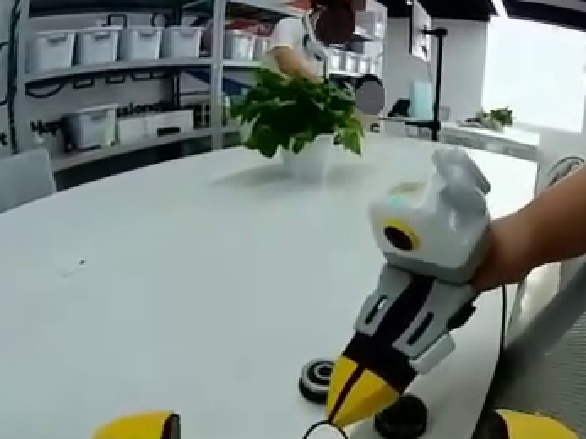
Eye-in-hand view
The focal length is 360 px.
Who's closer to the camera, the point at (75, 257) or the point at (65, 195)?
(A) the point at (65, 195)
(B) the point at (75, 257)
B
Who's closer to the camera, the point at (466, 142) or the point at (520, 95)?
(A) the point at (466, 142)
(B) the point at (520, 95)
A
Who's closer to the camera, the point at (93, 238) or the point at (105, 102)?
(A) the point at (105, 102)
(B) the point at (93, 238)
B
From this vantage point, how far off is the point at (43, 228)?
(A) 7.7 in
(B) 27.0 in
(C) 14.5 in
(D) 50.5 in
B
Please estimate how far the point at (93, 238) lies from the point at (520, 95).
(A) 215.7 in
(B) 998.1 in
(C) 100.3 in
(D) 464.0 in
A
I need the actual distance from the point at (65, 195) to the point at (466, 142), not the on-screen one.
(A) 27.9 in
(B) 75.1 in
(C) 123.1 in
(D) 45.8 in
C
